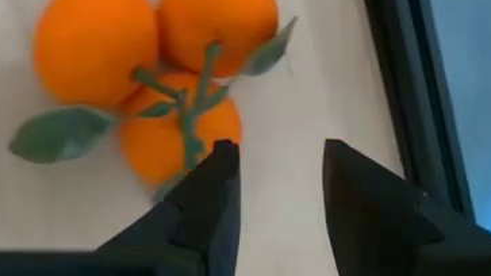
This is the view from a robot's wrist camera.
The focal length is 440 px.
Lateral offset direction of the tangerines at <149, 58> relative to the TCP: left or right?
Left.
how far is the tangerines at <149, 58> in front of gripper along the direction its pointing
1.9 in or so.
